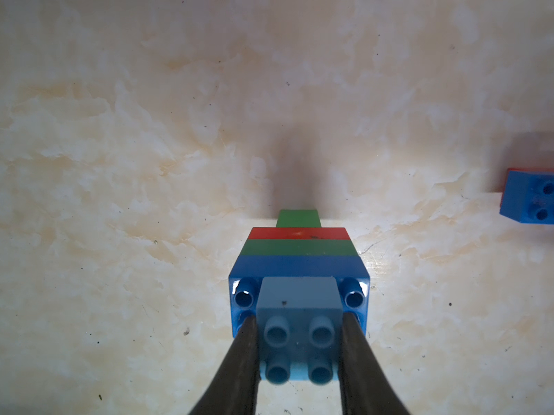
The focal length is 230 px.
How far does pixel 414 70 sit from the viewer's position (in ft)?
0.49

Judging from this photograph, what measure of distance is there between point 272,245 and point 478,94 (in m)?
0.17

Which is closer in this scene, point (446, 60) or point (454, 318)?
point (446, 60)

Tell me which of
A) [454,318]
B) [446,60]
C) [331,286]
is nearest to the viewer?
[331,286]

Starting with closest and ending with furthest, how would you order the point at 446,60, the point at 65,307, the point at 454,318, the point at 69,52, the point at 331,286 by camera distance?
1. the point at 331,286
2. the point at 446,60
3. the point at 69,52
4. the point at 454,318
5. the point at 65,307

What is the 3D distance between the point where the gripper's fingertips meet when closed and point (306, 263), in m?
0.03

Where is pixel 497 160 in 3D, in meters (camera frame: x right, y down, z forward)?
(0.164, -0.033, 0.160)

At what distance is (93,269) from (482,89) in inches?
13.05

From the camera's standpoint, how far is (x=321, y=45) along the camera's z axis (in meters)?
0.15

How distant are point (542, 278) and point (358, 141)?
0.639 ft

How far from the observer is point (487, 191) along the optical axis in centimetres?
16.6

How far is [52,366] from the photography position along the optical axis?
0.25 m

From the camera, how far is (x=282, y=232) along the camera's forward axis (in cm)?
14.3

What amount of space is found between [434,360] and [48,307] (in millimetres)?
358

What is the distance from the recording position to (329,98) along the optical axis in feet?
0.52

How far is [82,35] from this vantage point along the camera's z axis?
0.16m

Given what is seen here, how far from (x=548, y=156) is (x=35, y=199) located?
39.5 cm

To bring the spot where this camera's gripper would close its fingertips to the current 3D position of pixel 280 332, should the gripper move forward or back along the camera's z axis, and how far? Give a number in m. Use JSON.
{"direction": "back", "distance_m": 0.017}

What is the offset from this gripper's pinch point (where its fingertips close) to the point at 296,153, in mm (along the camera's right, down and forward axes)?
(8, -86, 75)

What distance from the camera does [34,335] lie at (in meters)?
0.24

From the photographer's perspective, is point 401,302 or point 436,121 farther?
point 401,302

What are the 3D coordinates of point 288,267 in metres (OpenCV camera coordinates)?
(0.006, 0.026, 0.110)

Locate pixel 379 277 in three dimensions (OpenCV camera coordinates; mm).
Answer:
(88, 56, 193)

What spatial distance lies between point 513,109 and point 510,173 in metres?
0.04

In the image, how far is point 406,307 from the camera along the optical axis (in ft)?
0.65

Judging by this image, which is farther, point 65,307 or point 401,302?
point 65,307

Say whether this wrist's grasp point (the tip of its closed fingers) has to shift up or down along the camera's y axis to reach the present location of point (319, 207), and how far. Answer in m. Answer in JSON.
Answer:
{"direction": "up", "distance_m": 0.048}
